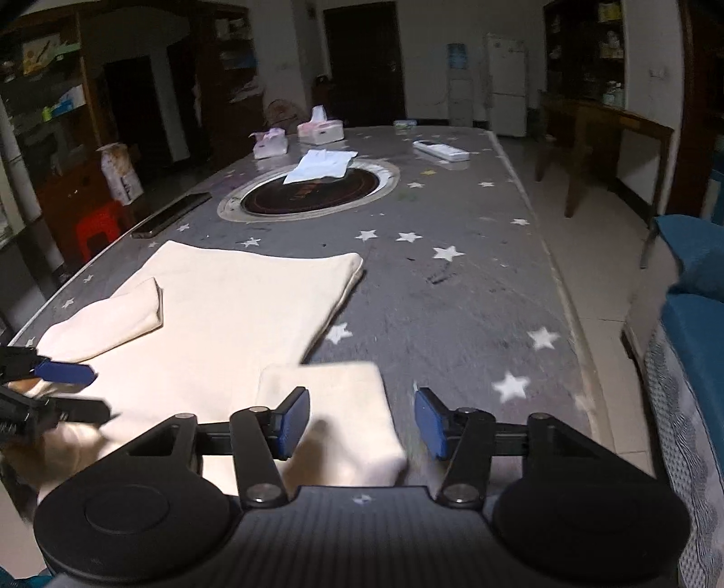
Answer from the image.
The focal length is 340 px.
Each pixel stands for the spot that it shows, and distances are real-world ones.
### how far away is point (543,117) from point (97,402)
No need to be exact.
Approximately 289cm.

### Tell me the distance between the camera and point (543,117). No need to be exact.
Its depth is about 200cm.

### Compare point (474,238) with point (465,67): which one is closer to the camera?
The nearer one is point (474,238).

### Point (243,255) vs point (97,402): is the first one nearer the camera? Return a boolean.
False

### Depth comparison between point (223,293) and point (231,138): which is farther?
Probably point (231,138).

